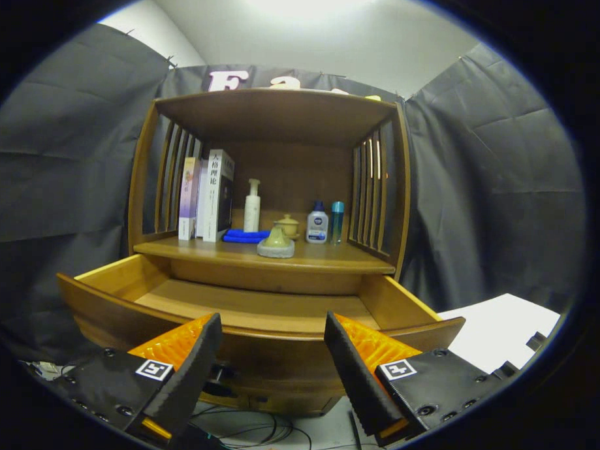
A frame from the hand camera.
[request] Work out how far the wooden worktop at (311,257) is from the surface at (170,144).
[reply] Approx. 50.5 centimetres.
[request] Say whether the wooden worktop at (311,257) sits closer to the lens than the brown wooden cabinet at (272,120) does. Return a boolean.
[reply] True
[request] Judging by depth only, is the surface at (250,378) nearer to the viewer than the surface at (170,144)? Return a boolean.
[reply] True
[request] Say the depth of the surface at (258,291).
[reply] Approx. 46.6 centimetres.
